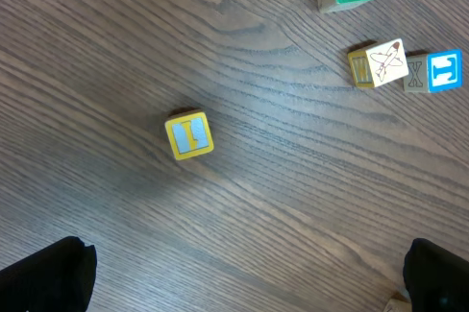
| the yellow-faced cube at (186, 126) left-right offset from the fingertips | Left 3.7 centimeters |
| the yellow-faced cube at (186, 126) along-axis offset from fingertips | 13.6 centimeters |
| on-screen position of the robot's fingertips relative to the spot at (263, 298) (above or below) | Above |
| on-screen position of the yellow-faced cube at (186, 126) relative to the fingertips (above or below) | Above |
